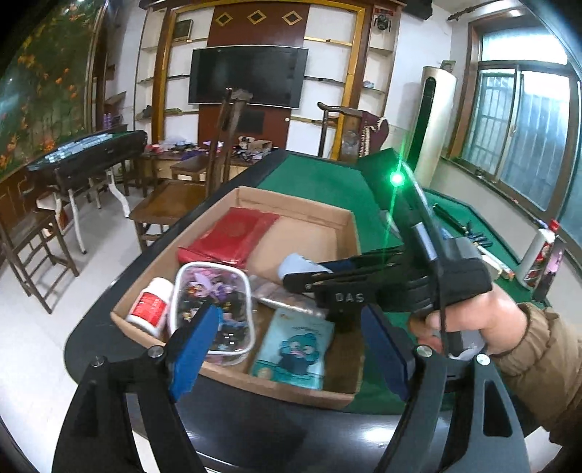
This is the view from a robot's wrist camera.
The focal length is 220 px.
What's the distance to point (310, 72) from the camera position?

1796 mm

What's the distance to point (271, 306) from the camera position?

213 mm

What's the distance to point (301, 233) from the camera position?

356 mm

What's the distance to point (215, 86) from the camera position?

1849 mm

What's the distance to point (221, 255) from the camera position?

243 mm

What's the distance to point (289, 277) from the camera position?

222 mm

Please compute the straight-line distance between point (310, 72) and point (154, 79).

1866 mm

